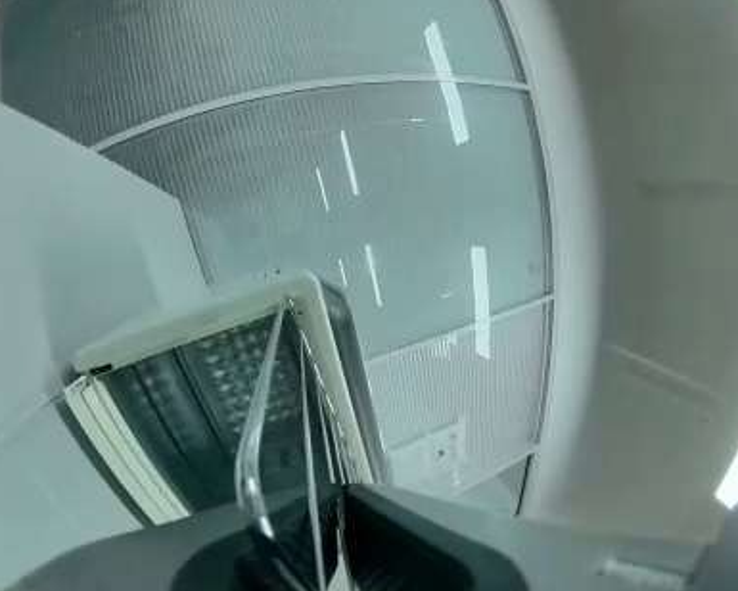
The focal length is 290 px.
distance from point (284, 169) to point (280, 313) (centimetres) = 87
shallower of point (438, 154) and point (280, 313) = point (280, 313)
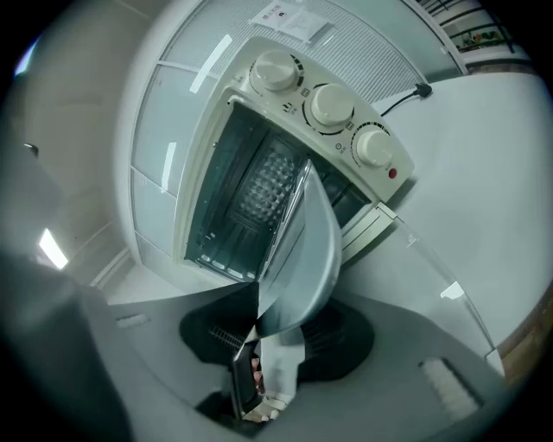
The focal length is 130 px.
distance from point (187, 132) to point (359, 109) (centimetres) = 118
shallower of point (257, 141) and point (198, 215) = point (198, 215)
